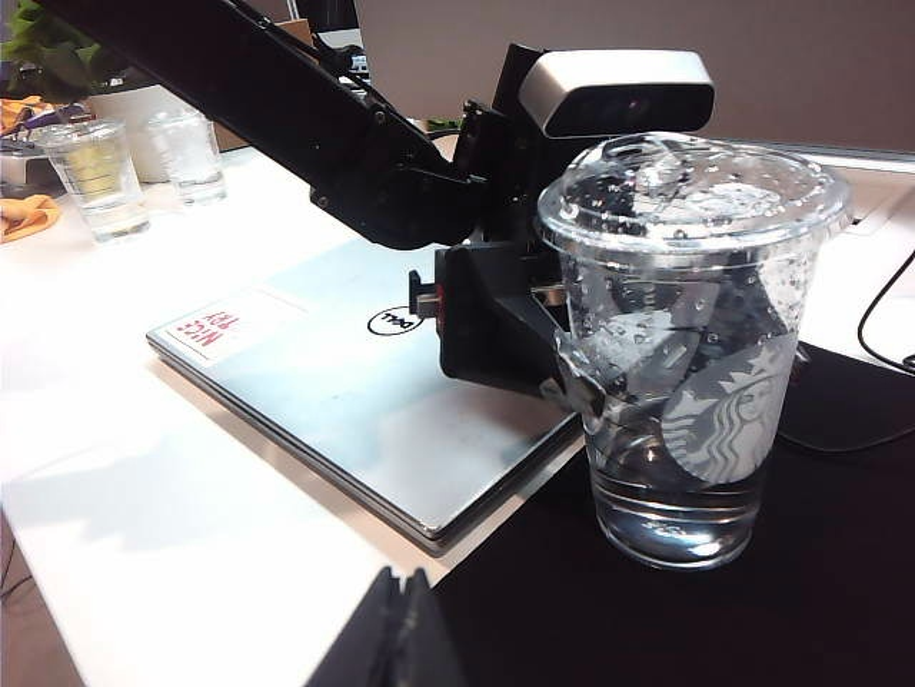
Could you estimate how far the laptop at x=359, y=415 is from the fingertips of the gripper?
around 26.8 cm
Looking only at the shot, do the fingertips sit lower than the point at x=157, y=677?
no
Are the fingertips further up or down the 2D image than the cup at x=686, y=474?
down
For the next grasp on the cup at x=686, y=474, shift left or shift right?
right
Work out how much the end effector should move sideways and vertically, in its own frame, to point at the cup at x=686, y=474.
right by 8.3 cm, down by 7.5 cm
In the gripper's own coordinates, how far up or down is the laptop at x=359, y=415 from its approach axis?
down by 14.1 cm
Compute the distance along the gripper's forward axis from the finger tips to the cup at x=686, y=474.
around 10.8 cm
